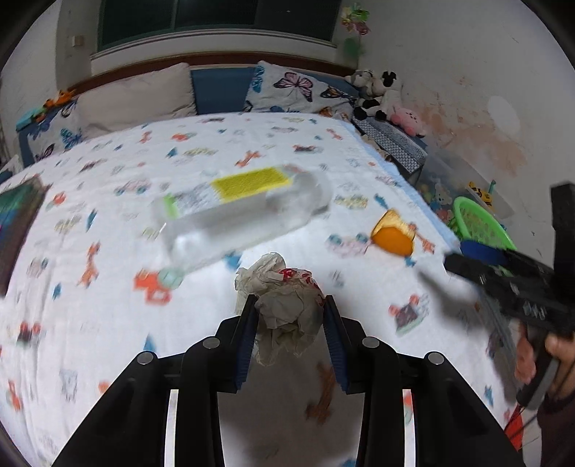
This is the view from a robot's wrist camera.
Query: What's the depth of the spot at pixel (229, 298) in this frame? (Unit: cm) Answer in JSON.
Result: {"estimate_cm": 16.2}
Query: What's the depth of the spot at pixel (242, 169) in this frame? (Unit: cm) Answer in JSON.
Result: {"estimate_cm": 28.1}
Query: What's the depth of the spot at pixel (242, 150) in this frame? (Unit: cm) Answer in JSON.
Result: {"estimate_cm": 31.8}
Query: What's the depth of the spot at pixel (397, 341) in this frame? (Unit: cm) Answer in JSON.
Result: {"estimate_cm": 15.4}
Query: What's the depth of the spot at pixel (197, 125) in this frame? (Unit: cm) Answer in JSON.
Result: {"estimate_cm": 37.8}
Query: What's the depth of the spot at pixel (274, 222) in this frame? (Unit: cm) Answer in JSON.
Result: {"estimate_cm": 22.4}
